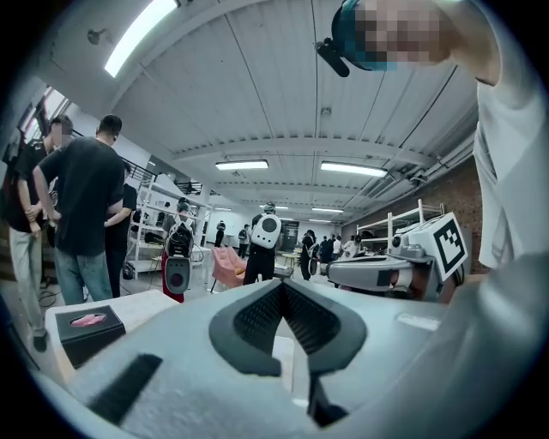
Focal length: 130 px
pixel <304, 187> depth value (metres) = 4.0
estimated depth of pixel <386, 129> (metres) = 1.4
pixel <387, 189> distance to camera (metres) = 2.7
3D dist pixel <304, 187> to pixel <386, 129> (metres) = 2.7
